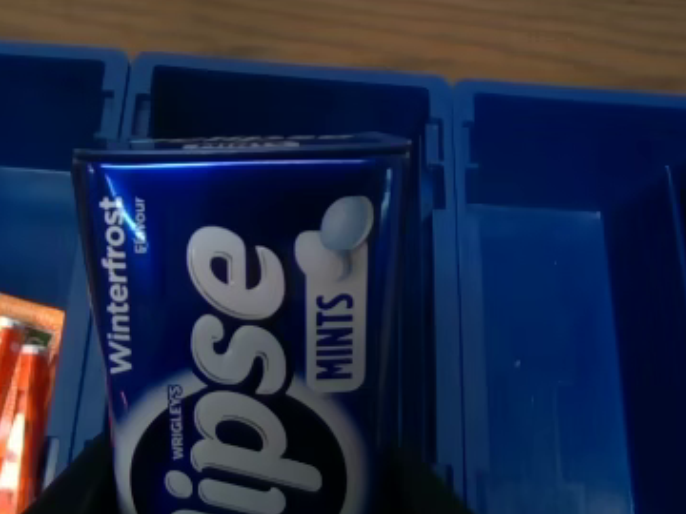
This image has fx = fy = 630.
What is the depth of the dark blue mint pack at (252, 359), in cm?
7.2
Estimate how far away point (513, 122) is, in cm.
20.5
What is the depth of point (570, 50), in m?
0.301
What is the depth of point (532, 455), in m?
0.236
